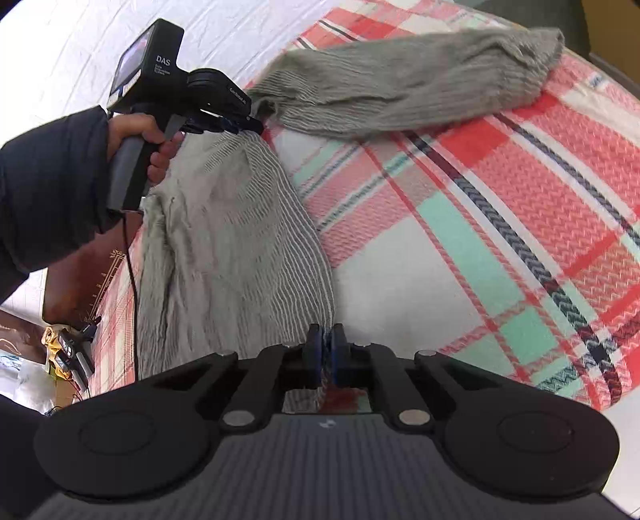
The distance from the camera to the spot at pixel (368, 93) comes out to 21 cm.
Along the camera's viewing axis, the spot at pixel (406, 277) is 16 cm out.
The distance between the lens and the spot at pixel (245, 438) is 5 cm.
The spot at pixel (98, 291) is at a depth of 86 cm.
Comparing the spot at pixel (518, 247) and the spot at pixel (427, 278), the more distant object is the spot at pixel (427, 278).
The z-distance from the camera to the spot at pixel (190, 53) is 42 cm.
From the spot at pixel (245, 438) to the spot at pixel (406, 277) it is 13 cm.
